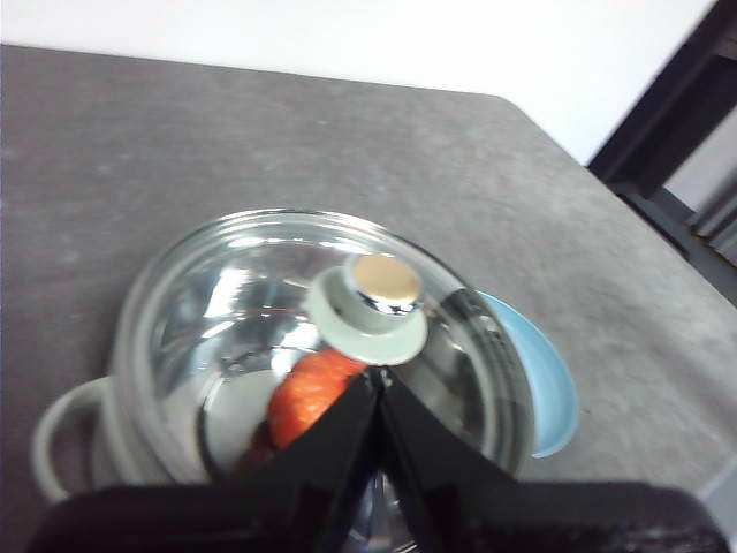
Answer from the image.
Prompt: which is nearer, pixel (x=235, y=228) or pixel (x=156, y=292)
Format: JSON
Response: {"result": "pixel (x=156, y=292)"}

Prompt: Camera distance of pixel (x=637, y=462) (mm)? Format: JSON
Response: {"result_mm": 542}

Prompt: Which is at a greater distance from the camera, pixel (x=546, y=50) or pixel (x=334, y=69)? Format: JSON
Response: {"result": "pixel (x=546, y=50)"}

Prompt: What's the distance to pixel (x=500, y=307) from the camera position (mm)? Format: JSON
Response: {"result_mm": 609}

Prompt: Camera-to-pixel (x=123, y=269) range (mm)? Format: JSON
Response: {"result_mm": 459}

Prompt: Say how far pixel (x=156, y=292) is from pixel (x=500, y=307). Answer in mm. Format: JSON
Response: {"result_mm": 414}

